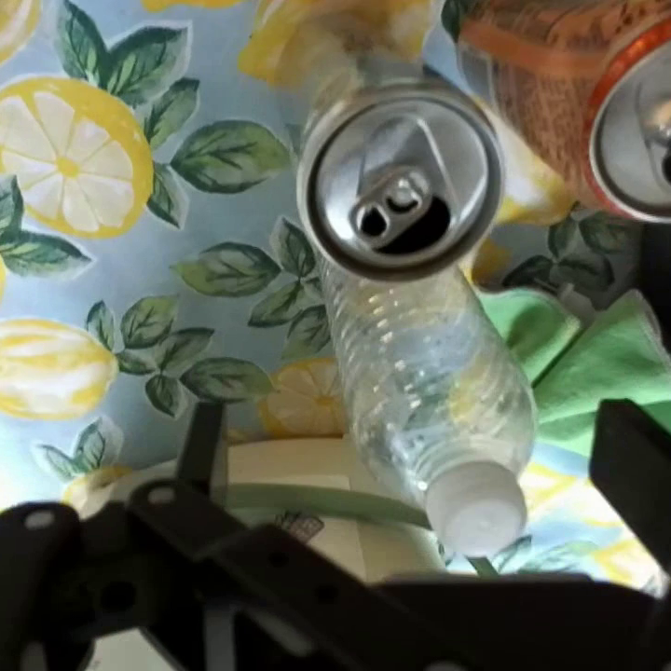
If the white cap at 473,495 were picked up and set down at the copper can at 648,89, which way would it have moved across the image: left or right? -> right
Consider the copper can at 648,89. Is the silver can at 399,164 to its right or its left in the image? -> left
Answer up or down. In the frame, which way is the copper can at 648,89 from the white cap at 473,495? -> up
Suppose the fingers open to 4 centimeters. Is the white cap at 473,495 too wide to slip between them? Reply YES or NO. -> NO
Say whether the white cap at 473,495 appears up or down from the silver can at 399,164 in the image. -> down
